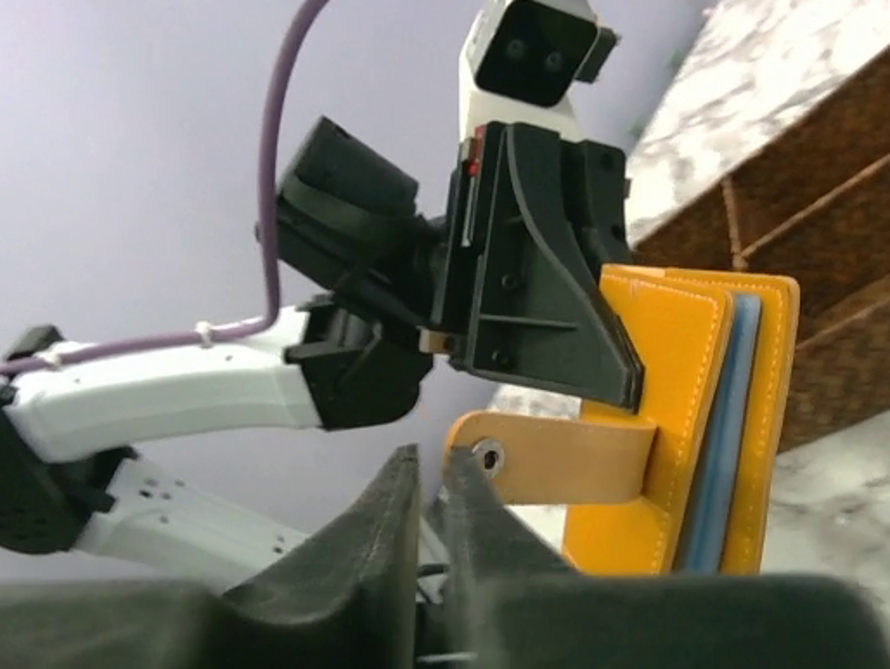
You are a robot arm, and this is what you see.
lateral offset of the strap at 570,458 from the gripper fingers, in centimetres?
It comes to 3.3 centimetres right.
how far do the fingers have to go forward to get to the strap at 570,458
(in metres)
Looks like 0.013 metres.
